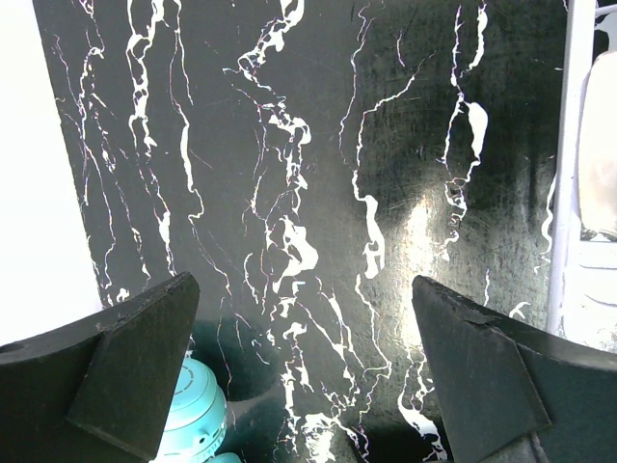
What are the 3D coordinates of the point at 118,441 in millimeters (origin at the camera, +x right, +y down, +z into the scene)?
(-46, 50, 89)

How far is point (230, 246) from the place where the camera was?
11.15 inches

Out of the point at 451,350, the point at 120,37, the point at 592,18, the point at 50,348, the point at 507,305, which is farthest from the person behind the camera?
the point at 120,37

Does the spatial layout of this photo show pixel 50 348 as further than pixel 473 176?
No

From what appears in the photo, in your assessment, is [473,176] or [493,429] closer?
[493,429]

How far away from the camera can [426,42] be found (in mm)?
189

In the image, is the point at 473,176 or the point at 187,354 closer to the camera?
the point at 473,176

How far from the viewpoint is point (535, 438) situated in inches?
2.78

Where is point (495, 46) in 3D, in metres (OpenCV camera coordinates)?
(0.088, -0.089, 0.176)

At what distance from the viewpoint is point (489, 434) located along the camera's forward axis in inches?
3.45

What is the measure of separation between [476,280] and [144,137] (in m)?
0.261

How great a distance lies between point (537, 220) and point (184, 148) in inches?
9.21

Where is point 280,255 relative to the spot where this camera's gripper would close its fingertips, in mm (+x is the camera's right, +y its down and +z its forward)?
(-19, -5, 115)

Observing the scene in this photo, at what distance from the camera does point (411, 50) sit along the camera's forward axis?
0.633 feet

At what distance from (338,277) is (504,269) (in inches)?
3.87

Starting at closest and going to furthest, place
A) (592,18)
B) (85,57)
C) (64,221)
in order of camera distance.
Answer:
1. (592,18)
2. (85,57)
3. (64,221)

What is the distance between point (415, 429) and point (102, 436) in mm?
224

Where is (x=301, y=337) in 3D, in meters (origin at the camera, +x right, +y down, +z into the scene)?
(-0.006, 0.075, 0.276)

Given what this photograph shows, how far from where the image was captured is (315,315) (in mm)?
265

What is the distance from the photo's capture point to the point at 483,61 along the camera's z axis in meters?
0.180

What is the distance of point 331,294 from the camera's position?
0.255 meters

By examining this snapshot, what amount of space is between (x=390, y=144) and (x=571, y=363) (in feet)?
0.533

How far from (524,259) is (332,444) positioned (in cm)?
20.1

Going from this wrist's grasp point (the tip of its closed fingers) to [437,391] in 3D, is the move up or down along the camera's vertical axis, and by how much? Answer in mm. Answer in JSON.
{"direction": "down", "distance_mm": 32}

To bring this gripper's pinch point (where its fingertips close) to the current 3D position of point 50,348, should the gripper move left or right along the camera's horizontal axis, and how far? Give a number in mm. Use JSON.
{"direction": "left", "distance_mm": 49}

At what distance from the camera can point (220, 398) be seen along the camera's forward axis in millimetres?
302

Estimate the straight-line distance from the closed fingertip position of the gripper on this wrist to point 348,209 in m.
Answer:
0.094
